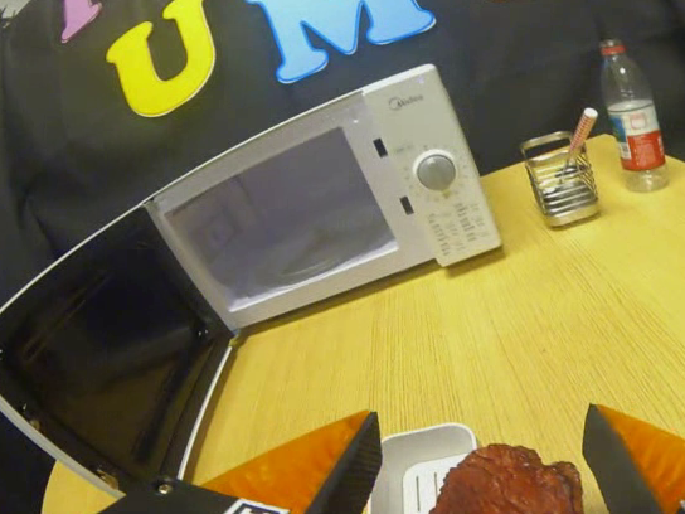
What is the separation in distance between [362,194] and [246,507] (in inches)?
16.13

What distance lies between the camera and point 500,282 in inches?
14.81

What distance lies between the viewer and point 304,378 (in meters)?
0.398

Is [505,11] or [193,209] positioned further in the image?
[505,11]

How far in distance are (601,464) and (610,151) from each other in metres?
0.630

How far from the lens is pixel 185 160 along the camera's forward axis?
2.920 feet

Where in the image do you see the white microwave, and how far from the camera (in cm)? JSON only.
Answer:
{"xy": [419, 164], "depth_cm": 38.8}

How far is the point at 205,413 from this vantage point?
0.411 m

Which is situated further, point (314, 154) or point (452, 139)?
point (314, 154)

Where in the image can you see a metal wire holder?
(559, 184)

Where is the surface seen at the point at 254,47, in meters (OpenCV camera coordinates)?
(-0.228, -0.500, 0.774)

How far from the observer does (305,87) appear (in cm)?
80.2

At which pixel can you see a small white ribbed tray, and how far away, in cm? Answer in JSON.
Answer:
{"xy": [419, 473], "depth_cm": 22.4}

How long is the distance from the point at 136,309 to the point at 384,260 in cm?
30.4

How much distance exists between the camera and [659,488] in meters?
0.062

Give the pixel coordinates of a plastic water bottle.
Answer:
(634, 119)

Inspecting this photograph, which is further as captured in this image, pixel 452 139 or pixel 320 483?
pixel 452 139

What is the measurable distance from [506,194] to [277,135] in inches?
13.37

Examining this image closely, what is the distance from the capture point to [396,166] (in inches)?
15.59

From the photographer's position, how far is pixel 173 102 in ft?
2.761

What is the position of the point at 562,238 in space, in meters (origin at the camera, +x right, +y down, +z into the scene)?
(0.229, -0.023, 0.389)

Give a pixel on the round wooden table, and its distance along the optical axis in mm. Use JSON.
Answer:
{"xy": [673, 315], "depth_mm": 217}
